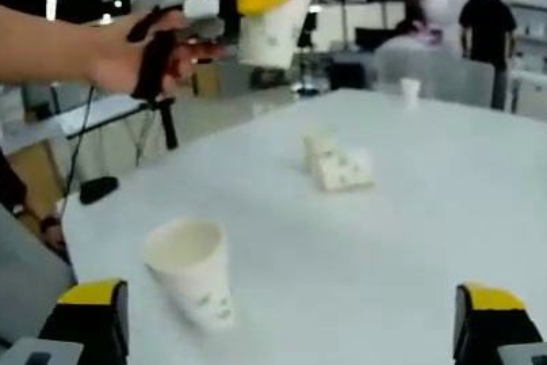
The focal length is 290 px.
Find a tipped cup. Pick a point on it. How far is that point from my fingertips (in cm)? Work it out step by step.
Where the fingertips would meet: at (312, 276), depth ≈ 12.8 cm
Tipped cup: at (339, 163), depth ≈ 44.3 cm
Forward = object depth − fingertip depth = 44.3 − 12.8 = 31.5 cm
Right of the fingertips ≈ 6.7 cm
Down from the fingertips ≈ -4.8 cm
Distance = √(forward² + right² + down²) = √(31.5² + 6.7² + (-4.8)²) = 32.6 cm
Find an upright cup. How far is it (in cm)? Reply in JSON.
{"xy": [195, 272], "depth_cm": 19.7}
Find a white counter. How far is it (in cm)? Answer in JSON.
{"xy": [477, 224], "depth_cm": 33.7}
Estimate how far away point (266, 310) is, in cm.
26.0
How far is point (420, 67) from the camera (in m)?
1.272
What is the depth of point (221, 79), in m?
4.906
